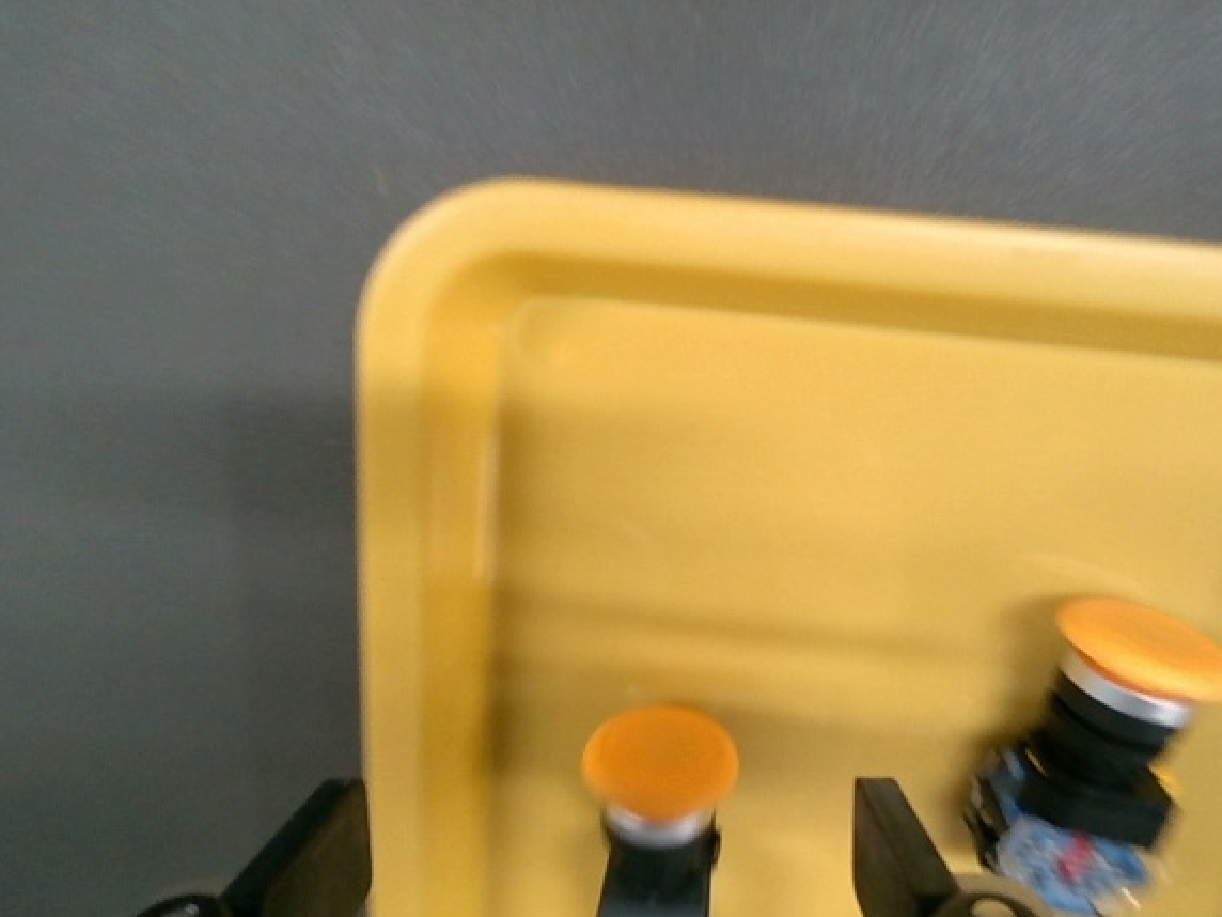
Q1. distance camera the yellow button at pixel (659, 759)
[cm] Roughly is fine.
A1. 21 cm

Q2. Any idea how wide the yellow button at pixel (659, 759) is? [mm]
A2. 39 mm

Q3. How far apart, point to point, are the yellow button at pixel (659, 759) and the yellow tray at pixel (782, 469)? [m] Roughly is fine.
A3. 0.08 m

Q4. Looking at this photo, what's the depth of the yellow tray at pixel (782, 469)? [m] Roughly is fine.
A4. 0.21 m

